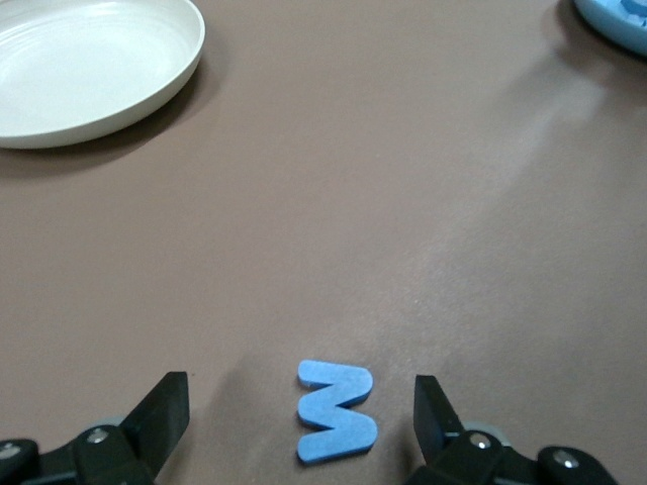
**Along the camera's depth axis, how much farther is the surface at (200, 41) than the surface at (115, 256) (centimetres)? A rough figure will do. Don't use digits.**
seven centimetres

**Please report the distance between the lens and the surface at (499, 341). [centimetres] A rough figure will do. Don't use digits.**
eighteen centimetres

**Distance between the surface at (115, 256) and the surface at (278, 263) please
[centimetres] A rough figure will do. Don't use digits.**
nine centimetres

